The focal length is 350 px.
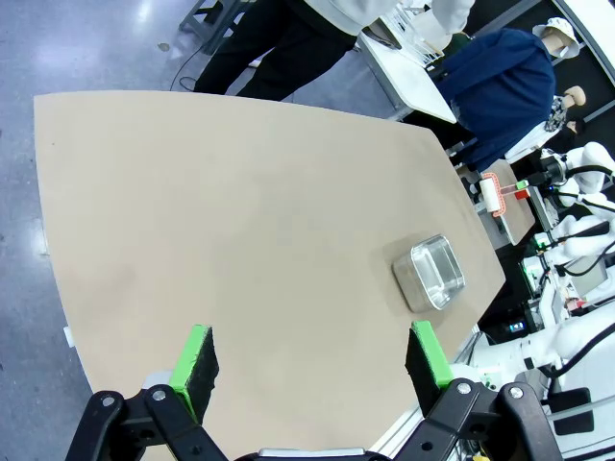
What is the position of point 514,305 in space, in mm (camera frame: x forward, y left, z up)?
(1822, -1261, -422)

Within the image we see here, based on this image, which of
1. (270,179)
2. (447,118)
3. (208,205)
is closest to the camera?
(208,205)

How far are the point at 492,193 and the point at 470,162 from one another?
2.998ft

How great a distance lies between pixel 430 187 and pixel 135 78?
140.4 cm

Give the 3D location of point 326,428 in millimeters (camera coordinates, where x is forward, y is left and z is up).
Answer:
(404, -26, -249)

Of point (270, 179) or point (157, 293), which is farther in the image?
point (270, 179)

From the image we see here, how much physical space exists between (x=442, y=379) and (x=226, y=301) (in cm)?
32.6

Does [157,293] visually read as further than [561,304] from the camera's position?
No

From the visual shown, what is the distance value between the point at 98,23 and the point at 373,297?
1900mm

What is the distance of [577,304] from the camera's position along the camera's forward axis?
2.317 meters

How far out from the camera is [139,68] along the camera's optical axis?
144.9cm

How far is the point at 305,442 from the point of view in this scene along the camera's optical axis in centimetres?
37.7

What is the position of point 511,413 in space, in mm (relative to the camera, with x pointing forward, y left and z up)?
(81, -61, -53)

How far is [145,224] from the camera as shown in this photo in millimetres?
368

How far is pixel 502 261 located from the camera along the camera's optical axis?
1850 millimetres

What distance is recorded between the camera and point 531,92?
142.0cm

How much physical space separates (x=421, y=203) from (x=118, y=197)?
699 mm

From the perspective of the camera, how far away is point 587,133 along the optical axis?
3295 mm

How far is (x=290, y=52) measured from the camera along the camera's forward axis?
1021 mm

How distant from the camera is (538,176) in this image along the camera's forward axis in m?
0.920

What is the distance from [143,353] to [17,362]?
2.830 ft

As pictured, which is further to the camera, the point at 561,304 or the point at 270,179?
the point at 561,304

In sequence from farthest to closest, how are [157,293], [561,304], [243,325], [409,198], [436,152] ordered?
[561,304] > [436,152] > [409,198] > [243,325] > [157,293]
